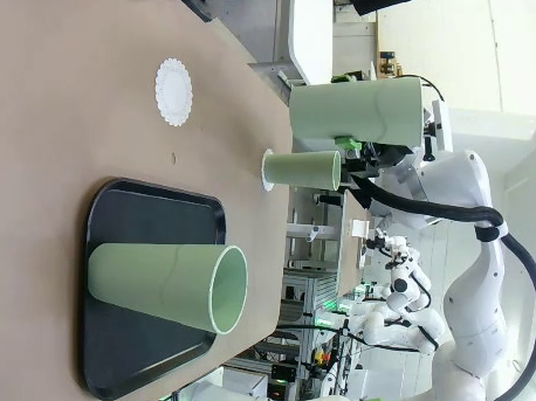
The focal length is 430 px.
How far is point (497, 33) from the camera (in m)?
3.420
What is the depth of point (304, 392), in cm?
306.0
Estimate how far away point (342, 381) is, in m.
2.861
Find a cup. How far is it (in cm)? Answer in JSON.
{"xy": [187, 285], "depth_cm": 37.4}
